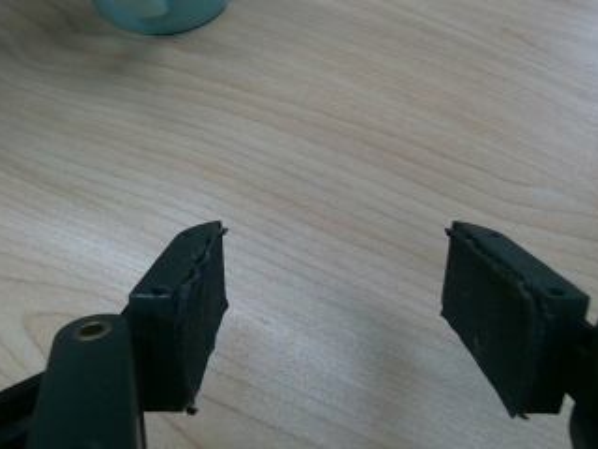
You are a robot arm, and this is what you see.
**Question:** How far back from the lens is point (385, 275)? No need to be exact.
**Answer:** 139 millimetres

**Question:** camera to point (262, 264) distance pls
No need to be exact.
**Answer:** 140 millimetres

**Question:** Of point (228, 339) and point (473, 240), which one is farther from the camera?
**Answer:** point (228, 339)

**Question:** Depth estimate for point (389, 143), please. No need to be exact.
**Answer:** 168 millimetres

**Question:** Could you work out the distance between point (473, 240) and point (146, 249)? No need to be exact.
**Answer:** 105 millimetres

